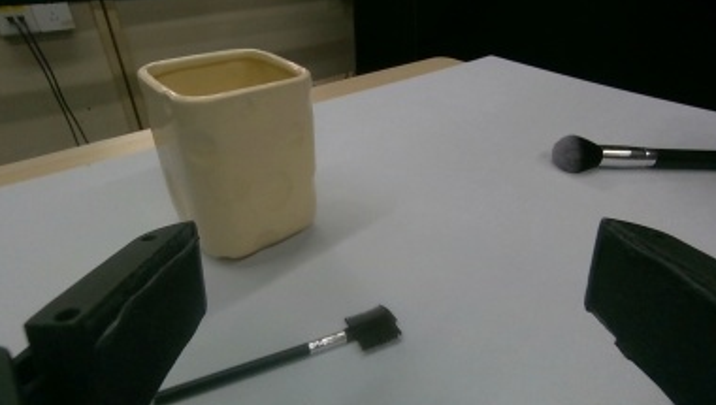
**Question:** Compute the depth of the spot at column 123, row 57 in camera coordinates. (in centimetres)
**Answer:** 129.2

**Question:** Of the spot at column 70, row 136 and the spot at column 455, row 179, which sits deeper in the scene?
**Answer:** spot at column 70, row 136

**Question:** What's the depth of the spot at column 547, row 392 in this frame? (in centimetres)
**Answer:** 19.2

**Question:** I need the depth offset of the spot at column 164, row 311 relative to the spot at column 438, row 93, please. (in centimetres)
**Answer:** -45.8

